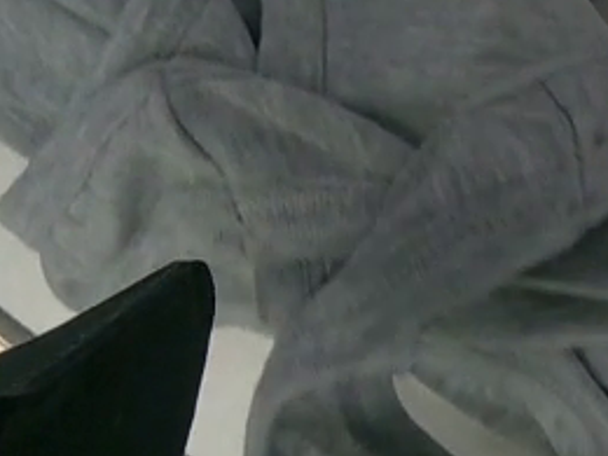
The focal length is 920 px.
From the viewpoint of this photo, point <595, 192> is 155 millimetres away.
In this image, the depth of point <246, 230> is roughly 173 millimetres.
Comparing point <90, 342> and point <564, 368>, the smaller distance from the camera belongs to point <90, 342>.
The depth of point <515, 279> is 162 millimetres.
From where the picture was taken, point <454, 424> is about 230 millimetres away.
The straight-line distance between point <228, 19> and point <90, 342> is 90 millimetres.
The distance between the lens and point <228, 19> is 187 millimetres.
